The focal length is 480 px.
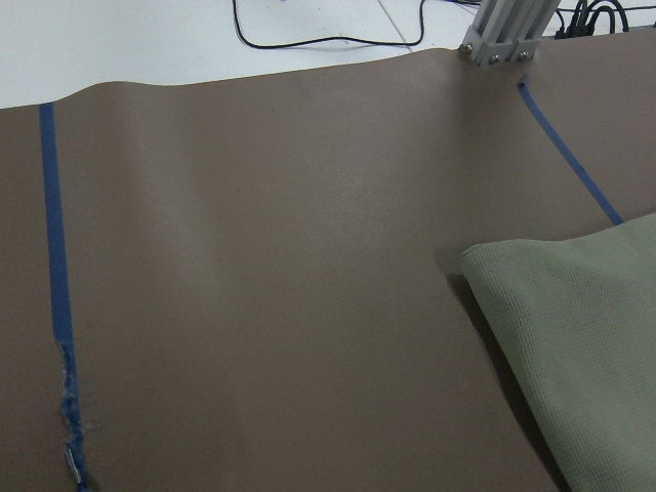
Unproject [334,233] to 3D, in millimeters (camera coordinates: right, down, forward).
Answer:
(4, -11, 335)

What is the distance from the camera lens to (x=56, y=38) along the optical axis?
21.84 inches

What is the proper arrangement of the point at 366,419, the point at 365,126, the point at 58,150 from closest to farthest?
the point at 366,419 → the point at 58,150 → the point at 365,126

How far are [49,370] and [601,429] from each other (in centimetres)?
31.8

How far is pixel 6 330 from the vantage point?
0.27 metres

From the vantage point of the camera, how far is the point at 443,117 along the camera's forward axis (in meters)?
0.41

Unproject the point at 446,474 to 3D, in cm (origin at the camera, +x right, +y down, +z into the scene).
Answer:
(6.4, 12.3, 26.0)

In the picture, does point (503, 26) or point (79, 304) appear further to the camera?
point (503, 26)

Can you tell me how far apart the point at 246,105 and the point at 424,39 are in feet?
1.21

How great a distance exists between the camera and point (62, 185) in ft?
1.08

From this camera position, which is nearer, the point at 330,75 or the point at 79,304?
the point at 79,304

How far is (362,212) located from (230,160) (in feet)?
0.35

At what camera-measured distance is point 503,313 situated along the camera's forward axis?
1.025 feet

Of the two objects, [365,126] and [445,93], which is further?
[445,93]

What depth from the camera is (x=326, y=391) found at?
0.906 feet

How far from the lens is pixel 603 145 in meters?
0.42

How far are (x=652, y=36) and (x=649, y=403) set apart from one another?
0.43 metres

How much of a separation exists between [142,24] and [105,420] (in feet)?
1.68

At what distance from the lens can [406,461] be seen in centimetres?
26.1

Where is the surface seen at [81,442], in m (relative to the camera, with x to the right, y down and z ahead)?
(-0.128, 0.101, 0.247)

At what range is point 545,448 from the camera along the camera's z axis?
0.27m

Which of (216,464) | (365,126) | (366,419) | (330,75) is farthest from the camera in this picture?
(330,75)
